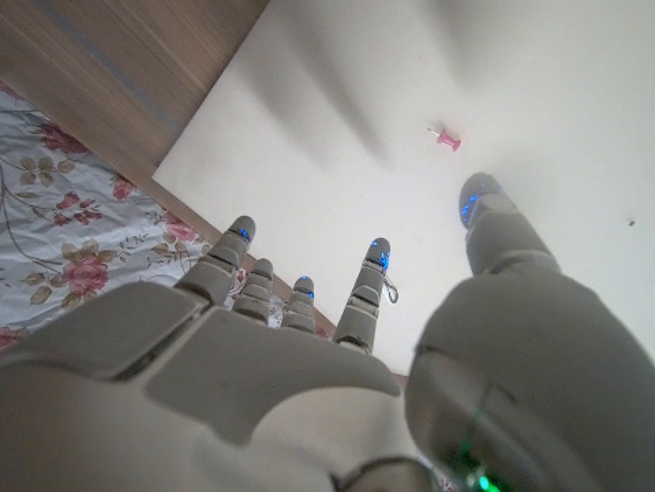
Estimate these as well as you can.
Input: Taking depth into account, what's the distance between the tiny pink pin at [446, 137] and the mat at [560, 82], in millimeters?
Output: 65 mm
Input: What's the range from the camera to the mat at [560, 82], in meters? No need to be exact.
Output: 0.16 m
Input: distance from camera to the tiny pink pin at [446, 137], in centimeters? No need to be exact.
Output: 21 cm
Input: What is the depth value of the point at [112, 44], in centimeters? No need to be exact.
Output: 30 cm
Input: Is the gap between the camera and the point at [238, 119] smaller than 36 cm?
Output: yes
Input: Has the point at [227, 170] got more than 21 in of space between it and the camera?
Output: no
